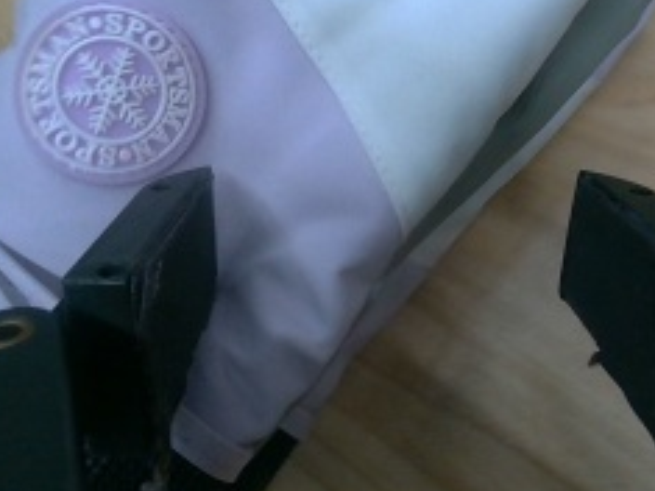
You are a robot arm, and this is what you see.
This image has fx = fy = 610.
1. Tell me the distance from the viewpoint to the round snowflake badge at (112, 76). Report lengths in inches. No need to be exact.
roughly 4 in
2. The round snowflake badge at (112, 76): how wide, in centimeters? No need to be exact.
roughly 3 cm
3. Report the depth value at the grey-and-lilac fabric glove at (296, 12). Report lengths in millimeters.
roughly 95 mm
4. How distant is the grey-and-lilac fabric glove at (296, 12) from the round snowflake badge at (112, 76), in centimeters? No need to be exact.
roughly 3 cm
